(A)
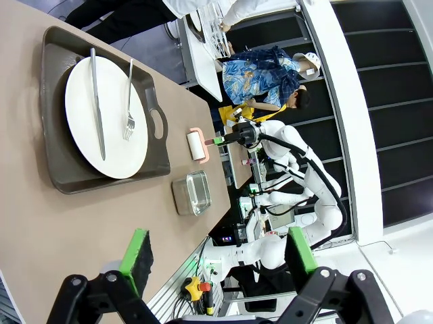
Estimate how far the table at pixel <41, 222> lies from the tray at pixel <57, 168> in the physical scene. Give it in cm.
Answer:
9.0 centimetres.
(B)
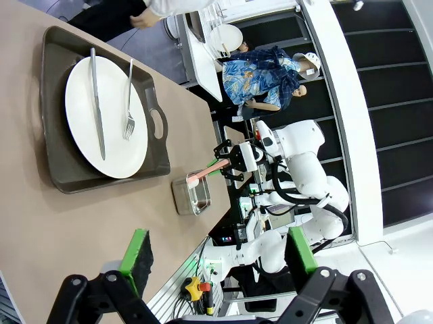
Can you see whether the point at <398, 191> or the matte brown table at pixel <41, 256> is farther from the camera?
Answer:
The point at <398, 191>.
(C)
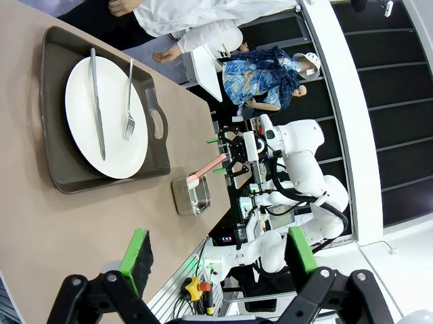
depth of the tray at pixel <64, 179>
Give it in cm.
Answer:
33.3 centimetres.
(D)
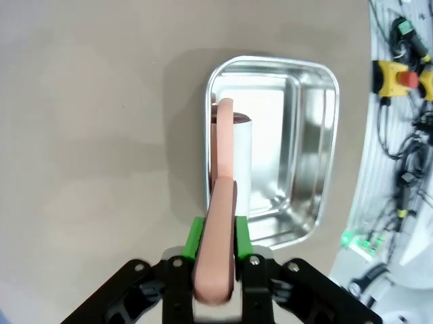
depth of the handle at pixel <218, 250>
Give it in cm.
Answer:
11.0 centimetres.
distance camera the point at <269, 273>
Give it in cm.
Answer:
9.9 centimetres.
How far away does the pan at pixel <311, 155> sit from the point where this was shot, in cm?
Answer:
25.0 centimetres.
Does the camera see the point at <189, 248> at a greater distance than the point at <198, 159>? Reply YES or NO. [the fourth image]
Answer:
NO.
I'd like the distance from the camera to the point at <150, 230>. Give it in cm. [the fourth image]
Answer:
25.9 centimetres.
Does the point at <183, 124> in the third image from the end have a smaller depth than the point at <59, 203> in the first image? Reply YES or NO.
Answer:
NO.
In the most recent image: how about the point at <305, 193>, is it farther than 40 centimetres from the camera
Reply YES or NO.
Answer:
NO.
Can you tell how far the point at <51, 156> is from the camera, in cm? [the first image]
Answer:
31.3 centimetres.
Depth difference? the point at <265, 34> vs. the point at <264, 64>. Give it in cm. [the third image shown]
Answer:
264.4 centimetres.
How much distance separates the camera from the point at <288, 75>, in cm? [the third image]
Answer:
178.9 centimetres.
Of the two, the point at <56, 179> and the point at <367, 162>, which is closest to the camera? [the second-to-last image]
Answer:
The point at <56, 179>.
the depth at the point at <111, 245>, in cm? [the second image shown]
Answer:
40.5 centimetres.
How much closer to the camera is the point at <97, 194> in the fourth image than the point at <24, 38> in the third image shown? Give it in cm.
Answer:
3.6 centimetres.
